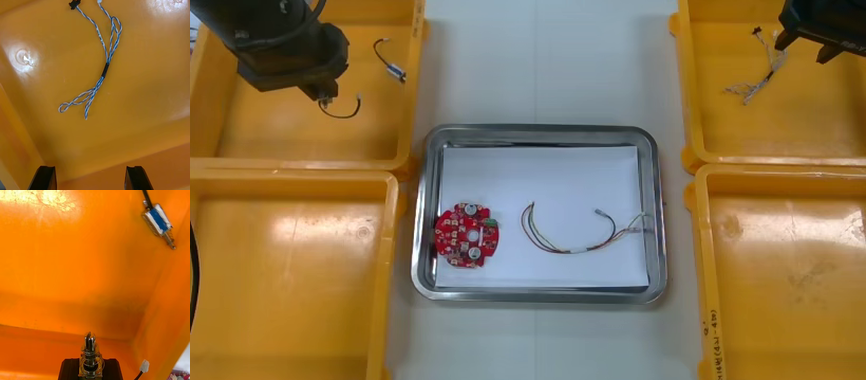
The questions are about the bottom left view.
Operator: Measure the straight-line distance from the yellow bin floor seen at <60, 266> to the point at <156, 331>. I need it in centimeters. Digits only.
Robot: 13.9
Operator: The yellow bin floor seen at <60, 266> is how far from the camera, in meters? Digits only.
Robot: 0.187
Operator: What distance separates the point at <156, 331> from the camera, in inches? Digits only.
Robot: 7.4
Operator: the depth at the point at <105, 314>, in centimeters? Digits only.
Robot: 21.8
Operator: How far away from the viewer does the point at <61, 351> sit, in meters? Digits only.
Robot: 0.193
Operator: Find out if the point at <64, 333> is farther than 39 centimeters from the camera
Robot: No
